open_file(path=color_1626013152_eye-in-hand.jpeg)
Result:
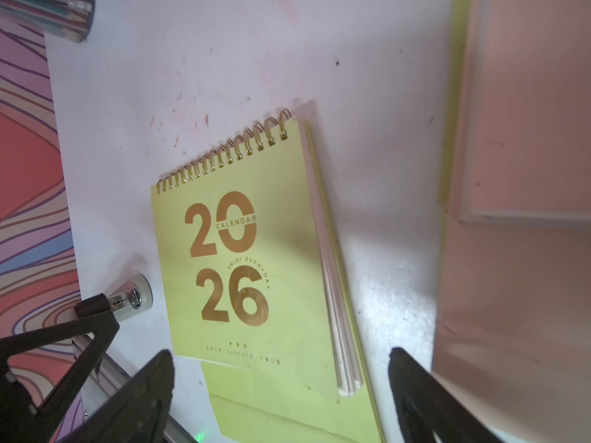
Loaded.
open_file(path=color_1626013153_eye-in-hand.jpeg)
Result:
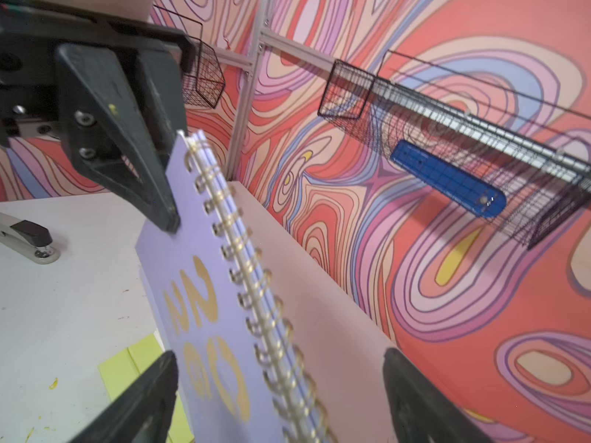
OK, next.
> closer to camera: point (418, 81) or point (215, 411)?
Point (215, 411)
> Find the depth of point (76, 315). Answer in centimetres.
39.9 cm
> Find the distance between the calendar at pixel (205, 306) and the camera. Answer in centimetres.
12.3 cm
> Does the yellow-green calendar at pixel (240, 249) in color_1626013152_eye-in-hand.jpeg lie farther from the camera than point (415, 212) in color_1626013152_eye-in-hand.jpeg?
Yep
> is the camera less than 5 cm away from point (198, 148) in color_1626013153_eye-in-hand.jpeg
Nope
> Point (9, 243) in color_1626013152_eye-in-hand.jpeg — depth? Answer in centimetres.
34.1 cm
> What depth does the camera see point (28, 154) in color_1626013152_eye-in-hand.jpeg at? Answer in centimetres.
34.5 cm
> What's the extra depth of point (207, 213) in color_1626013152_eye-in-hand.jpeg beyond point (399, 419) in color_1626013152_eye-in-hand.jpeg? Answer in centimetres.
7.6 cm
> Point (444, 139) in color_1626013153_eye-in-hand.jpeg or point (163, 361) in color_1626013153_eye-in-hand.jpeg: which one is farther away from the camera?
Point (444, 139) in color_1626013153_eye-in-hand.jpeg
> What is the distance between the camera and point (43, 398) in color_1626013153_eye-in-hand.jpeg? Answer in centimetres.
31.2 cm
